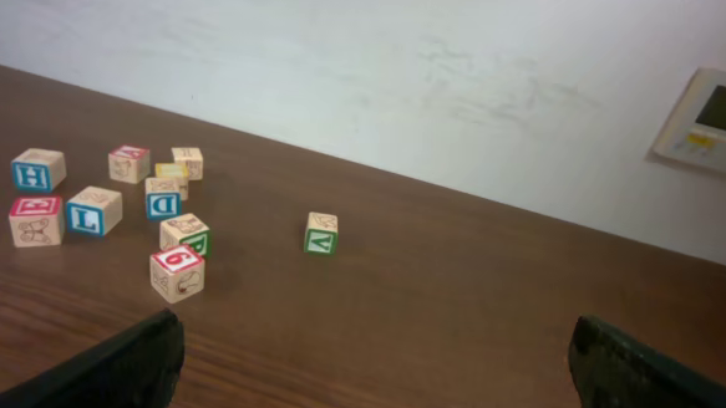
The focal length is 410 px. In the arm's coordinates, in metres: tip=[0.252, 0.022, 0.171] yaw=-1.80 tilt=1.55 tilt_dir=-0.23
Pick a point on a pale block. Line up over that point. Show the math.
Pale block: at (36, 212)
Where the gripper would land: below the image
Error right in the image ~ -0.249 m
Error up in the image ~ 0.209 m
Image right, in the arm's axes = (cos(yaw), sin(yaw)) = (cos(-1.80), sin(-1.80)) = (-0.227, -0.974)
Image up, in the arm's axes = (-sin(yaw), cos(yaw)) = (0.974, -0.227)
Move = error right * image right + error up * image up = -0.249 * (-0.227, -0.974) + 0.209 * (0.974, -0.227) = (0.260, 0.195) m
Goal = tip + move = (0.252, 0.022) + (0.260, 0.195) = (0.512, 0.217) m
Distance to move = sqrt(0.260**2 + 0.195**2) = 0.325 m
Lined up before moving (within 0.02 m)? 0.325 >= 0.02, so no
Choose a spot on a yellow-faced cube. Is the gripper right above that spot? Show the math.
Yellow-faced cube: at (167, 169)
Where the gripper would land: below the image
Error right in the image ~ -0.196 m
Error up in the image ~ 0.319 m
Image right, in the arm's axes = (cos(yaw), sin(yaw)) = (cos(-1.80), sin(-1.80)) = (-0.227, -0.974)
Image up, in the arm's axes = (-sin(yaw), cos(yaw)) = (0.974, -0.227)
Move = error right * image right + error up * image up = -0.196 * (-0.227, -0.974) + 0.319 * (0.974, -0.227) = (0.355, 0.118) m
Goal = tip + move = (0.252, 0.022) + (0.355, 0.118) = (0.607, 0.140) m
Distance to move = sqrt(0.355**2 + 0.118**2) = 0.374 m
Lined up (within 0.02 m)? 0.374 >= 0.02, so no
